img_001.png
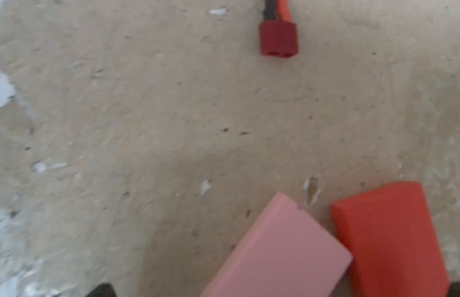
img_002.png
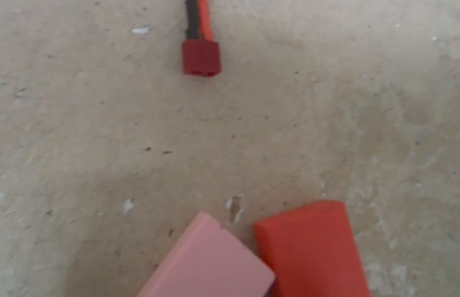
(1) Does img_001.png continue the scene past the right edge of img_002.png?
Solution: no
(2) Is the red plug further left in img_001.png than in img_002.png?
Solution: no
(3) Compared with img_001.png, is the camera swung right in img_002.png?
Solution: yes
